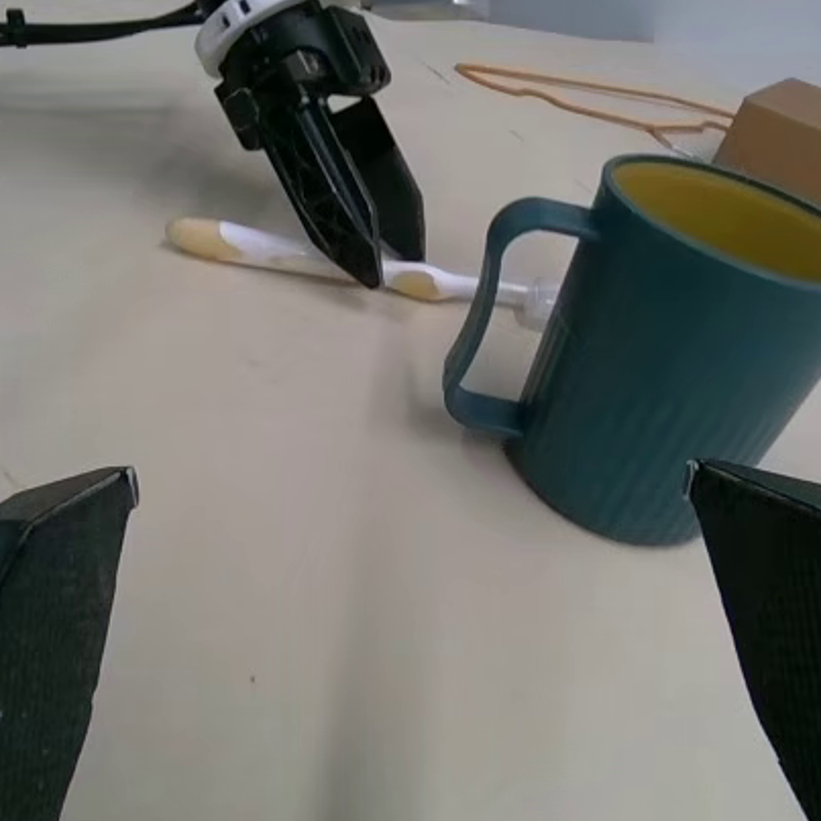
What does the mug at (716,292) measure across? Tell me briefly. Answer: The real width of the mug at (716,292) is roughly 3.8 inches.
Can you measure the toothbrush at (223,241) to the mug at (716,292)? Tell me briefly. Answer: From the toothbrush at (223,241) to the mug at (716,292) it is 7.6 inches.
